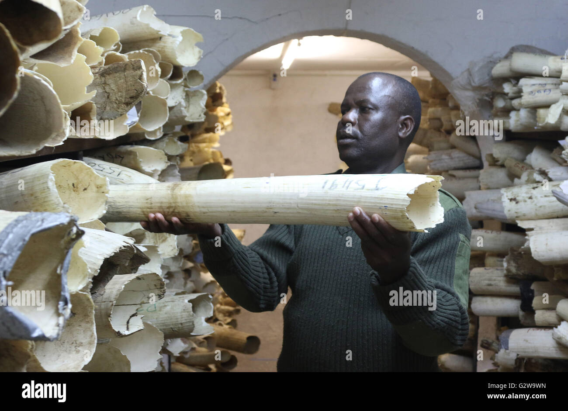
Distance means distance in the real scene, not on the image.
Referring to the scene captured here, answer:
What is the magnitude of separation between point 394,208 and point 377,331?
0.83 meters

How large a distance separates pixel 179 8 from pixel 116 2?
1.28 feet

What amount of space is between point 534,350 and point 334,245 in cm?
186

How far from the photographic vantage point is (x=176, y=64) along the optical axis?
9.66 feet

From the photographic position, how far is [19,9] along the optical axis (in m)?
1.02

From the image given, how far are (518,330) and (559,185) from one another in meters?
1.03

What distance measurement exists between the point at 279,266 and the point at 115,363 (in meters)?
0.77

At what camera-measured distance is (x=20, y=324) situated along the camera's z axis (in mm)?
880

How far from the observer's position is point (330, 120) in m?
9.45

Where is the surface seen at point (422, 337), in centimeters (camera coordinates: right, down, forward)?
(42, 40, 179)

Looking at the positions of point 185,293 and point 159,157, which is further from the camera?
point 185,293

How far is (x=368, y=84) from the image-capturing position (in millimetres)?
2199

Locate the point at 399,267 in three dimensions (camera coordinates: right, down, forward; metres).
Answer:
(0.31, 0.17, 1.59)

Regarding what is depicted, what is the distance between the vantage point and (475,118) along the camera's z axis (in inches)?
166

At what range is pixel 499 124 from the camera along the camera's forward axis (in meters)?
3.99

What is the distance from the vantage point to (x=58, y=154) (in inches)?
76.3

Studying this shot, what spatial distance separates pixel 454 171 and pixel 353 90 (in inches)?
123

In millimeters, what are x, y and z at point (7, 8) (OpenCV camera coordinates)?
(-474, -337, 1014)

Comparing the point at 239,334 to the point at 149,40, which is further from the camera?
the point at 239,334

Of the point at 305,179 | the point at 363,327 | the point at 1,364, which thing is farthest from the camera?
the point at 363,327

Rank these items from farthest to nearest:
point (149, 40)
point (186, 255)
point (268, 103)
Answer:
point (268, 103) > point (186, 255) > point (149, 40)

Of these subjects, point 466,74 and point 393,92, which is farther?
point 466,74

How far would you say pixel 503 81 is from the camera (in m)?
3.92
